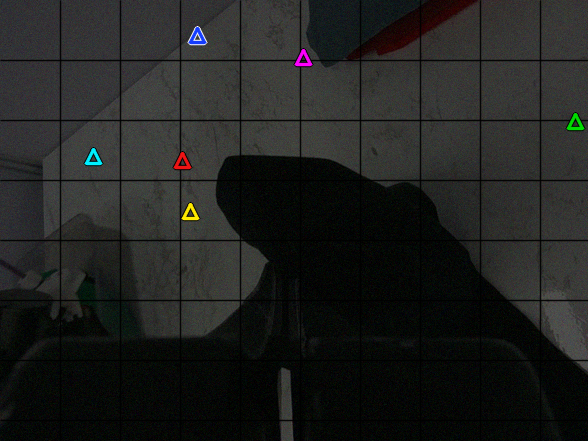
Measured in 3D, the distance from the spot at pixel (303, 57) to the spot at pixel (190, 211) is 29.3 cm.
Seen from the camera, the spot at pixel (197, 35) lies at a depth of 62.7 cm.
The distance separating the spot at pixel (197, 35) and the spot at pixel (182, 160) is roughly 22.4 cm.
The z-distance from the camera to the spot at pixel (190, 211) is 58.6 cm.
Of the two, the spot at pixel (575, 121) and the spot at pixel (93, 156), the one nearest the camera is the spot at pixel (575, 121).
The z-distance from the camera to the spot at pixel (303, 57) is 49.6 cm.
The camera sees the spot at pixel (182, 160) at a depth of 61.2 cm.
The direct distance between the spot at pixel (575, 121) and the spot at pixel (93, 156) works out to 82.9 cm.
